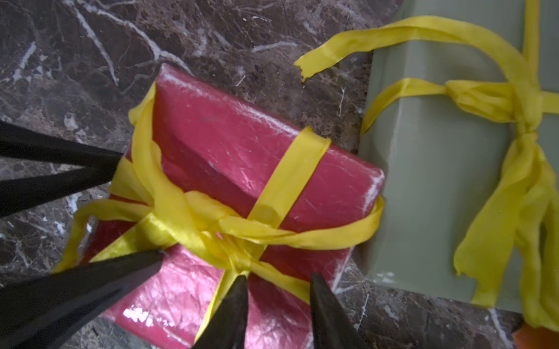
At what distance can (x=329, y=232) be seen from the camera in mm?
95

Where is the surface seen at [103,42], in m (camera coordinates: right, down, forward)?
(-0.164, -0.115, 0.184)

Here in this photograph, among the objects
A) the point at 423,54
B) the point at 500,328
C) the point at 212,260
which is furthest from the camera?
the point at 500,328

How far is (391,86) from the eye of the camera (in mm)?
120

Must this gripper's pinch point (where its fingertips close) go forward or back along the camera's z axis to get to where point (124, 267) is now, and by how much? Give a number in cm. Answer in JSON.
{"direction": "back", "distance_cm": 1.8}

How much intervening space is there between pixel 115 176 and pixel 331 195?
0.113 m

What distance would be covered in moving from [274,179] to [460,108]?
0.360 feet

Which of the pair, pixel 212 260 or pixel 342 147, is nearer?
pixel 212 260

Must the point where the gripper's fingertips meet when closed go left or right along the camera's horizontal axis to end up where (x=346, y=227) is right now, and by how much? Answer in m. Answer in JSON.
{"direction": "right", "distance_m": 0.033}

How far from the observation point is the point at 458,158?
0.359 ft

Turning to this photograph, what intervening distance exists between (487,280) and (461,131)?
2.99 inches

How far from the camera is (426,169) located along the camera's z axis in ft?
0.365

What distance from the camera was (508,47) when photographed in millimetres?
99

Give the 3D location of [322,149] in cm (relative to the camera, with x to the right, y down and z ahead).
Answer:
(2.3, -1.1, 10.0)

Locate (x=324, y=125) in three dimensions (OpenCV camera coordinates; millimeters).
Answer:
(42, -40, 177)

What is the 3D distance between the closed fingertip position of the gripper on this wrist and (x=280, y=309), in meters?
0.016

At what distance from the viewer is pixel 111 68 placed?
0.183 m

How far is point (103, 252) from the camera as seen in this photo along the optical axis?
0.091 m

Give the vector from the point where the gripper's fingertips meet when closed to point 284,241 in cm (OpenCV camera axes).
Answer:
(0.3, -2.0, -0.2)

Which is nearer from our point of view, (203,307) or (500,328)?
(203,307)

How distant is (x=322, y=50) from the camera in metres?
0.175

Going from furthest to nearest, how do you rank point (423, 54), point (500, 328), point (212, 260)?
point (500, 328) → point (423, 54) → point (212, 260)

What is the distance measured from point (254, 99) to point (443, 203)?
15.5 centimetres

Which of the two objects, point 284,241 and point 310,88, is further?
point 310,88

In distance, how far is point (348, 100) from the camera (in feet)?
0.580

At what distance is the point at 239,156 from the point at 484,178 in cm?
13.5

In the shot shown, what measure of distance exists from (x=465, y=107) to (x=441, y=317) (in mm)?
171
